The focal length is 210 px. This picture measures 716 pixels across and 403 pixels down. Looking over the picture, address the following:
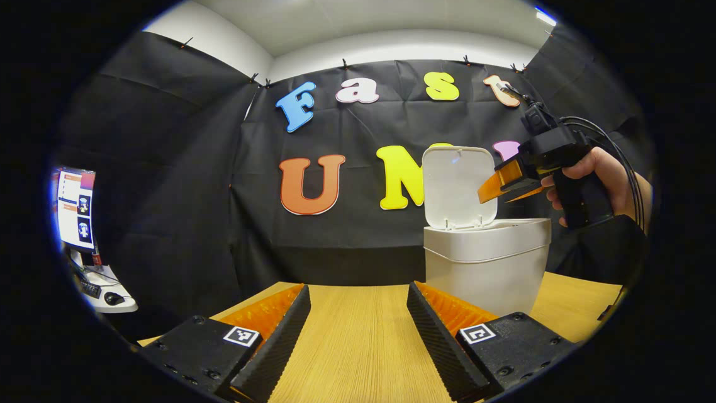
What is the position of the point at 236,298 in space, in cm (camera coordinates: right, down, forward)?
(-57.3, 51.1, 71.1)

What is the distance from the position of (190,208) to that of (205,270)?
0.976 feet

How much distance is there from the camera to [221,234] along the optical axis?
73.5 centimetres

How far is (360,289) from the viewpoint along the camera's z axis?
0.640m

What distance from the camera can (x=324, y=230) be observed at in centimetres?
78.0

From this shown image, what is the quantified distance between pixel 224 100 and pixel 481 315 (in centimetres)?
122.2

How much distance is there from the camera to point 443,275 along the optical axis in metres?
0.259

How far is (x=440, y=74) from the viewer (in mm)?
847

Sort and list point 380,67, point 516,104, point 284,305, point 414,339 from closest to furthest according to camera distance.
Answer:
point 284,305 < point 414,339 < point 516,104 < point 380,67

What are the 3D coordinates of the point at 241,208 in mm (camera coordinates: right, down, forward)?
(-534, 33, 816)

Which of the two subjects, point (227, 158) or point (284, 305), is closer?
point (284, 305)

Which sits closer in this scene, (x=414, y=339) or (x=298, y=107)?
(x=414, y=339)

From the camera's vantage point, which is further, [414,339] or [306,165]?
[306,165]

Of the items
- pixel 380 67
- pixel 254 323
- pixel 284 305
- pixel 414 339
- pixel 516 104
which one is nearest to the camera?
pixel 254 323

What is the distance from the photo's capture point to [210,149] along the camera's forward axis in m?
0.707

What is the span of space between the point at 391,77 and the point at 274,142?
724mm

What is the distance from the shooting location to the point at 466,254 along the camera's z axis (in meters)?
0.211

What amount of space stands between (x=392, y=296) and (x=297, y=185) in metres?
0.619

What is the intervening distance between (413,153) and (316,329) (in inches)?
30.65

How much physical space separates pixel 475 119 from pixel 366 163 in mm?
610

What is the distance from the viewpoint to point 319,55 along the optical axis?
1137 mm

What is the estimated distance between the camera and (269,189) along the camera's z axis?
835mm

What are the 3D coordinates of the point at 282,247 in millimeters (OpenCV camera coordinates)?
(-320, 217, 785)
